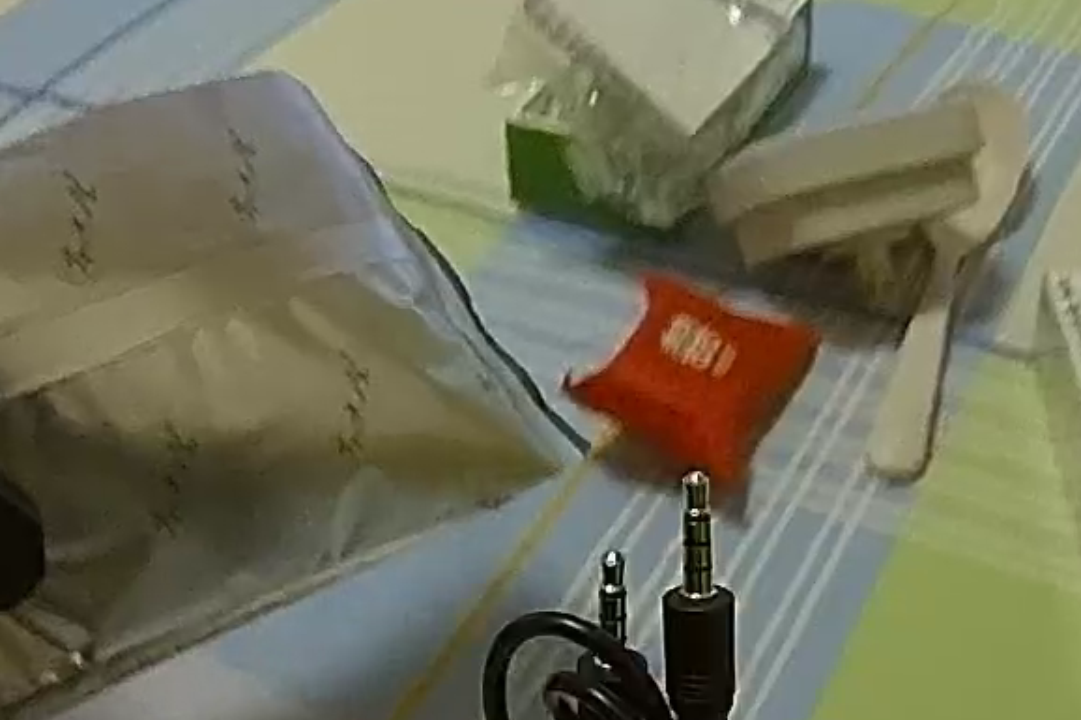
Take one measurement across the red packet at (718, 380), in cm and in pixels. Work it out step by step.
Actual size: about 4.0 cm
Edges: (635, 331), (775, 414)
Apparent size = sqrt((775 - 635)^2 + (414 - 331)^2) = 163 px
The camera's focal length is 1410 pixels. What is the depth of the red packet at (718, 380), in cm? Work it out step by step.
Depth = focal length * actual size / apparent size = 1410 * 4.0 / 163 = 34.6 cm
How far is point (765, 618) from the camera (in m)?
0.30
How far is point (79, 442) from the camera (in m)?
0.19
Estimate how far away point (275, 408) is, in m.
0.20
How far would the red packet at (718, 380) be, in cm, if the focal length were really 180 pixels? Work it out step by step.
Depth = focal length * actual size / apparent size = 180 * 4.0 / 163 = 4.4 cm
